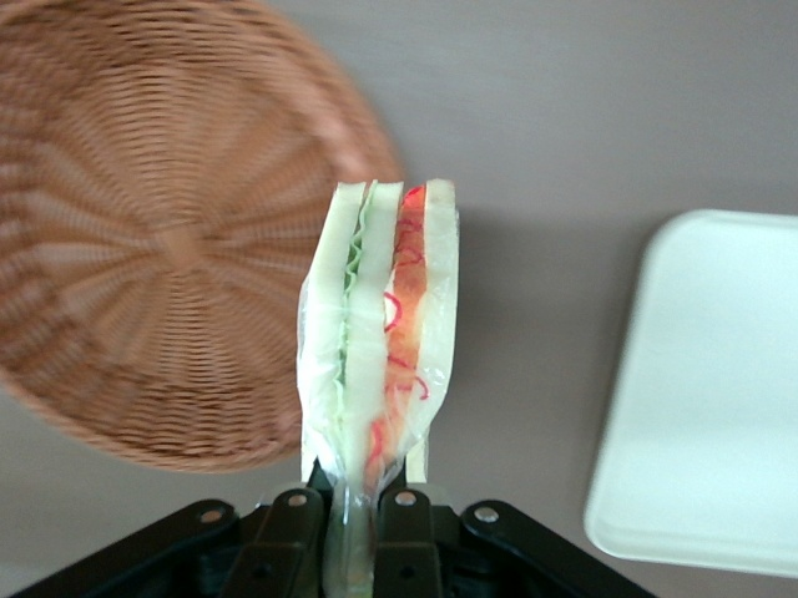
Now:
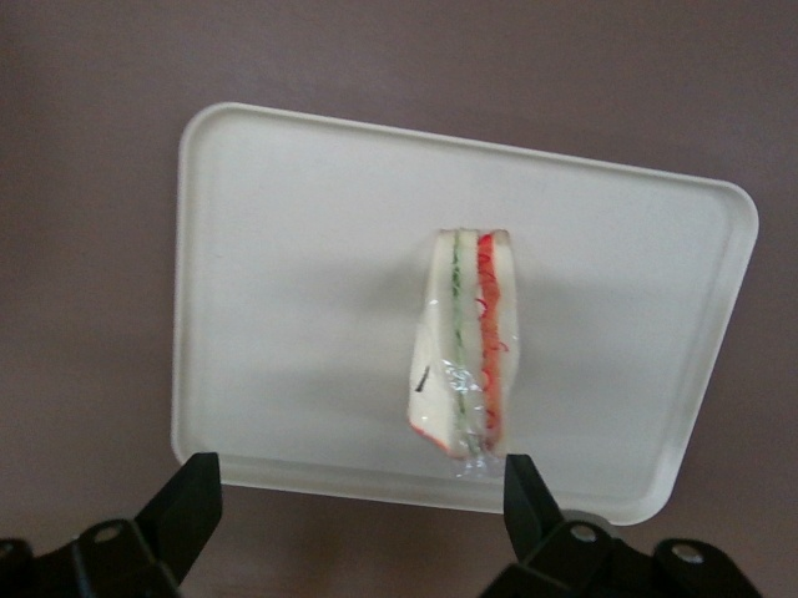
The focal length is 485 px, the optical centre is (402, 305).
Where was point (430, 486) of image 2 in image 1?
out of view
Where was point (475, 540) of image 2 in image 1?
out of view
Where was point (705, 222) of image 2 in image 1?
out of view
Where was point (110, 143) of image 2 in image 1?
[563, 249]
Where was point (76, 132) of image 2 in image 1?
[532, 241]
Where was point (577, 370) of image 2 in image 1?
out of view
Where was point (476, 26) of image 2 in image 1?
out of view
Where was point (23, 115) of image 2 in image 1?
[485, 229]
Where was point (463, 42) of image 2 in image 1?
out of view
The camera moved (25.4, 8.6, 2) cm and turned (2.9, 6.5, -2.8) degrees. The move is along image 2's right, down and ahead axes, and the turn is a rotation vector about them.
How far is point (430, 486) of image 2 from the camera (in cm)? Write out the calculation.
In image 1: out of view, so can't triangulate
Depth by eye: about 37.3 cm
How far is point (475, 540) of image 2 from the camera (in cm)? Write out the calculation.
In image 1: out of view, so can't triangulate
Depth by eye: about 38.9 cm
